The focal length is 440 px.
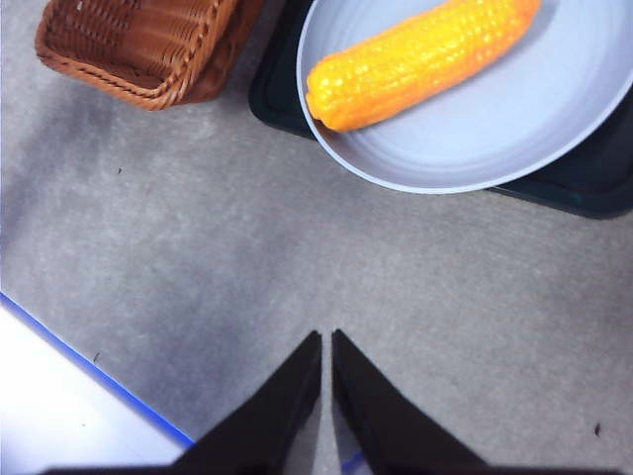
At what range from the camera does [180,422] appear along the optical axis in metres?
0.314

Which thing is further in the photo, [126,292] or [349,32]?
[126,292]

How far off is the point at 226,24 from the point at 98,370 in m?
0.280

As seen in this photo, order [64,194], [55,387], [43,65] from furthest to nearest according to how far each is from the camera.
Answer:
[43,65] > [64,194] > [55,387]

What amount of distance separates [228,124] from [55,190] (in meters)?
0.197

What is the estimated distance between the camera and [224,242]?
33.1 centimetres

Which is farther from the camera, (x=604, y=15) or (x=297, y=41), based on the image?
(x=297, y=41)

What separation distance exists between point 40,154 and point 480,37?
421 mm

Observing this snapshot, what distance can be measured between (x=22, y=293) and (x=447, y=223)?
1.268ft

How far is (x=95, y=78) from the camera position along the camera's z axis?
32.8cm

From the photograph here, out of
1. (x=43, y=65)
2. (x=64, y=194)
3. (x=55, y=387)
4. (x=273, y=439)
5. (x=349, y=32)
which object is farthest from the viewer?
(x=43, y=65)

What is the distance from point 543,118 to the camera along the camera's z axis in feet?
0.829

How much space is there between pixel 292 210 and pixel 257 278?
0.176 feet

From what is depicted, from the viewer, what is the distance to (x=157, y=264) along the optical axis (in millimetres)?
353

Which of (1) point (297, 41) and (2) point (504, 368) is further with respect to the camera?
(1) point (297, 41)

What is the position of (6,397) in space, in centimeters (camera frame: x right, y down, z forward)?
(-28.1, 14.2, 39.3)

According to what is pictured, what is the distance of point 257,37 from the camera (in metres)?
0.359

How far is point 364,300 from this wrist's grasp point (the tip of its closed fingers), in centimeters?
15.7

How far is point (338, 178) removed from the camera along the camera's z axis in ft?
0.998

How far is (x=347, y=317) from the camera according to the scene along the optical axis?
280mm

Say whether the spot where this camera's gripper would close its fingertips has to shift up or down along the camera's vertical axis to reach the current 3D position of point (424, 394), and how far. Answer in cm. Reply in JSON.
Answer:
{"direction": "down", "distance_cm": 5.9}

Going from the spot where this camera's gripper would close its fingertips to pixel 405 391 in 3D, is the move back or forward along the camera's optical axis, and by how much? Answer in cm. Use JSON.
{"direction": "forward", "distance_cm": 13.3}

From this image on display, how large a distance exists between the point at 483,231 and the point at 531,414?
99 mm

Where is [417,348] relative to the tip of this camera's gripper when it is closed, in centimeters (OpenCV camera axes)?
(5.3, 3.6, 13.5)

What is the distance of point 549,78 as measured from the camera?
25.6 cm

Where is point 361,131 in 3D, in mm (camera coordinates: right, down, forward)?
(24, -69, 294)

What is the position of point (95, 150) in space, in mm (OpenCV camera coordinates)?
(-210, -78, 412)
